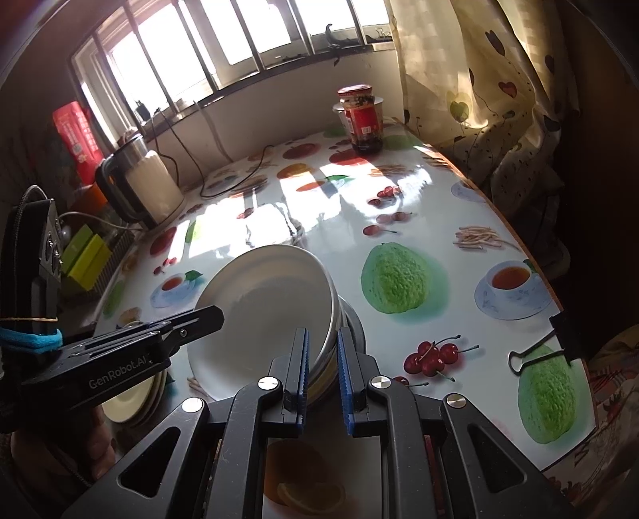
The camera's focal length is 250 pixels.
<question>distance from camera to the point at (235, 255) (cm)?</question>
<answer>34.7</answer>
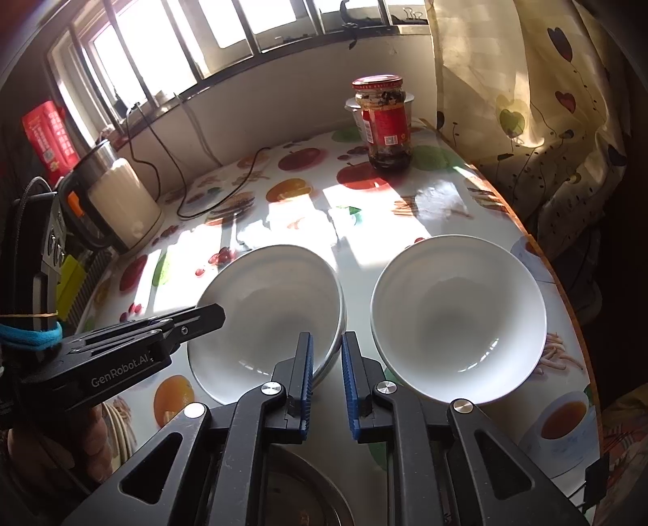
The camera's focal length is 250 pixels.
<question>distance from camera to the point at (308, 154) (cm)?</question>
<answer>43.0</answer>
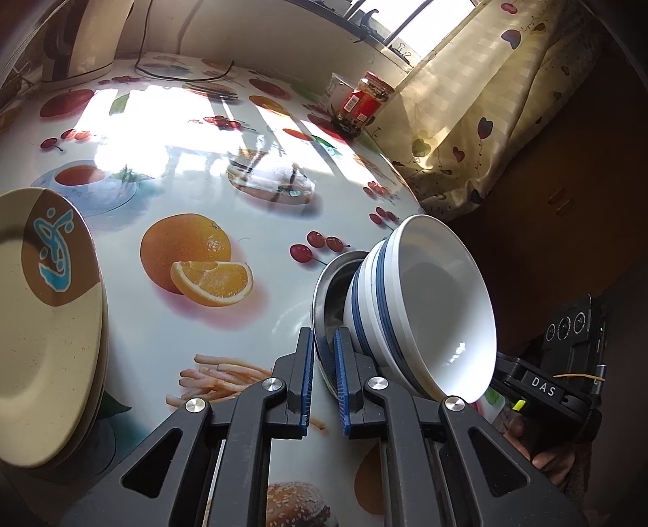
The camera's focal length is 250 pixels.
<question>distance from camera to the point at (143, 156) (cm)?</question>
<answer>15.9</answer>
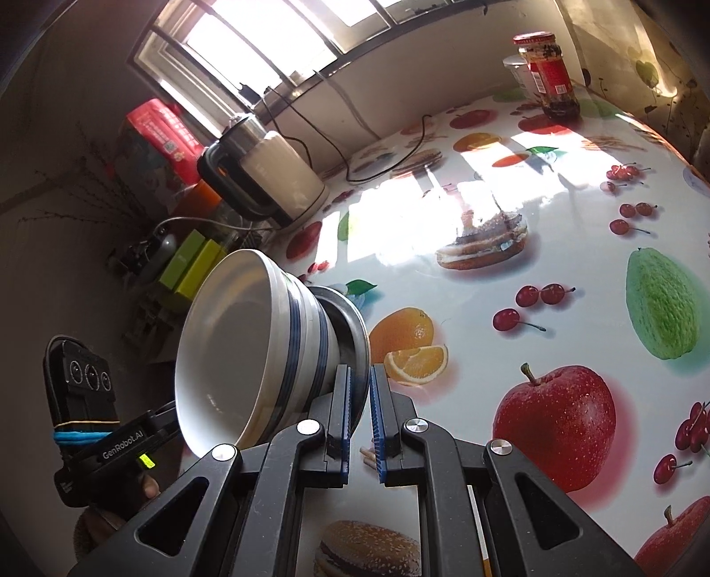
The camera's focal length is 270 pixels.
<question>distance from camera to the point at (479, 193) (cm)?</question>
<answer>26.5</answer>
